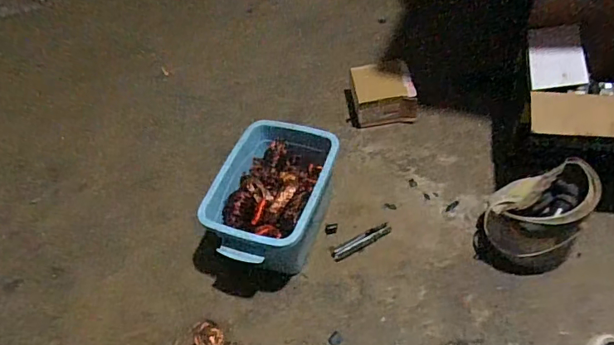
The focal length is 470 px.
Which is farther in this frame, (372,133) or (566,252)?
(372,133)

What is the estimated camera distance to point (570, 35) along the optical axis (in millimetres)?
851

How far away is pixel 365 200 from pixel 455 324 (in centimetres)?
29.9

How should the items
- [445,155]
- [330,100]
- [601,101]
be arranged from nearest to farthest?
[601,101] < [445,155] < [330,100]

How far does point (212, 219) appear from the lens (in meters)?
0.829

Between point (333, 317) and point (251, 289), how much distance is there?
0.165m

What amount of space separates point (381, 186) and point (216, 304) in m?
0.411

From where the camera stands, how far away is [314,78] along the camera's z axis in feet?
3.924

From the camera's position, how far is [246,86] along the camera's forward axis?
1.227 meters

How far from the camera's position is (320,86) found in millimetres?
1176

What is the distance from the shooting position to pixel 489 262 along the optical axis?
844mm

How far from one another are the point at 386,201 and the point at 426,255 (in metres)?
0.140

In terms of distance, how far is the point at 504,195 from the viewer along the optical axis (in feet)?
2.760

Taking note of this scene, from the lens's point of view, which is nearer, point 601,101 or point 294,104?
point 601,101

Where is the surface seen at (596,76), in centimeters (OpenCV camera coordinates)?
(52.8, -17.5, 85.2)

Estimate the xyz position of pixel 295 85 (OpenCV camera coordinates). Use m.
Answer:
(-0.029, -0.224, 1.195)

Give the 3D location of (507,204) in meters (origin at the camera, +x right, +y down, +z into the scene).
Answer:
(0.340, 0.054, 0.792)

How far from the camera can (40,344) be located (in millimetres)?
876

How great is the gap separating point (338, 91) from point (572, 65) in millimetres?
514

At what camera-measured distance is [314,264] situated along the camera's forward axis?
89.4 centimetres

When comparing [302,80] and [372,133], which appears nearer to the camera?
[372,133]

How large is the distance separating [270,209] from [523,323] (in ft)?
1.556

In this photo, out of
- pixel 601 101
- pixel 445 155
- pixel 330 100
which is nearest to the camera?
pixel 601 101
